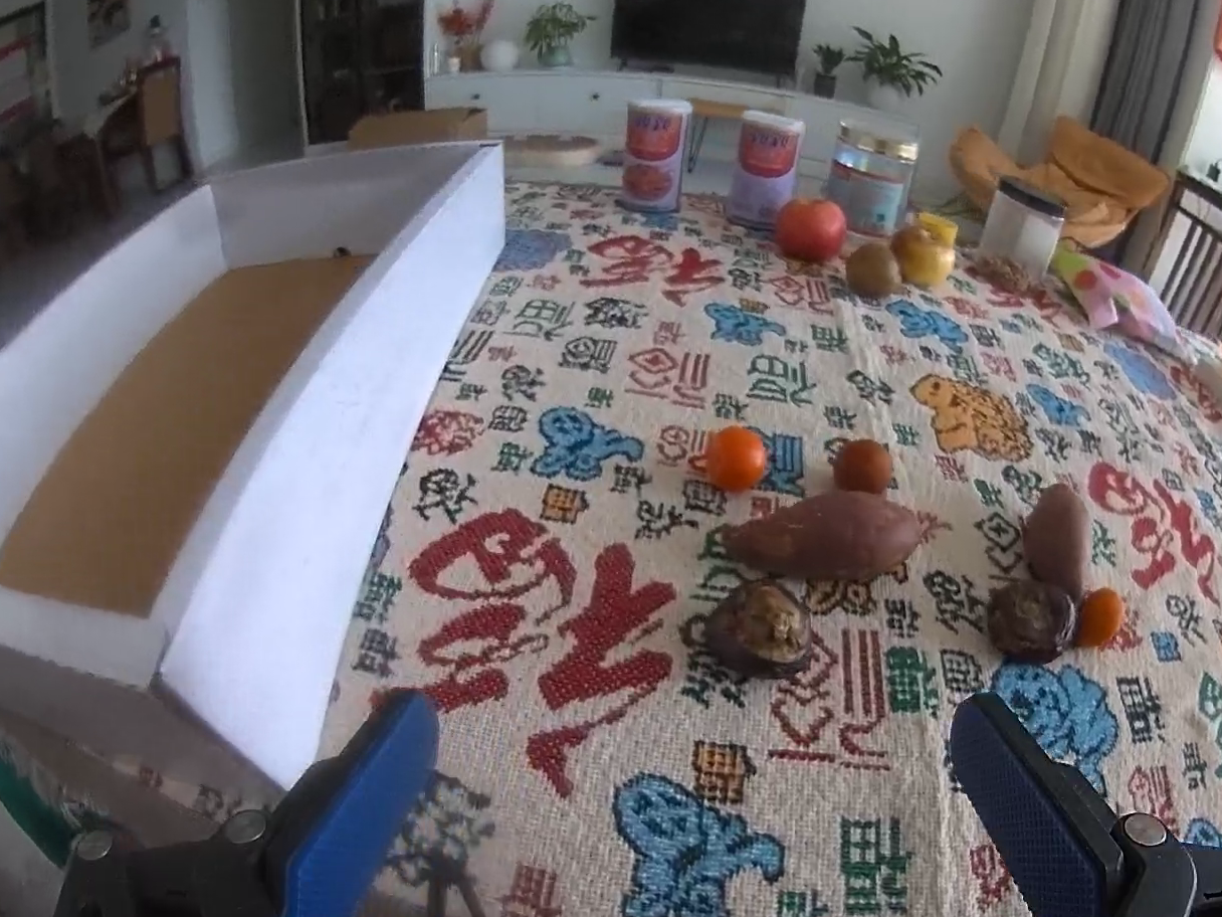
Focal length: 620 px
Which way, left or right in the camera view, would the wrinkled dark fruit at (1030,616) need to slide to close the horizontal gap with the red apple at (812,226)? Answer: left
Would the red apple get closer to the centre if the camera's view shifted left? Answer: no
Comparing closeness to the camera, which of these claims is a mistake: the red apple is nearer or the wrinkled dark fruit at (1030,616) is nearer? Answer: the red apple is nearer
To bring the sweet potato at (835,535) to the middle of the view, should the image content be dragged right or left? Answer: left
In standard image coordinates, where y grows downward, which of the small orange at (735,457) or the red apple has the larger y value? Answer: the small orange
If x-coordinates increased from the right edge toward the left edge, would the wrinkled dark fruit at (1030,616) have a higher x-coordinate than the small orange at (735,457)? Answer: no
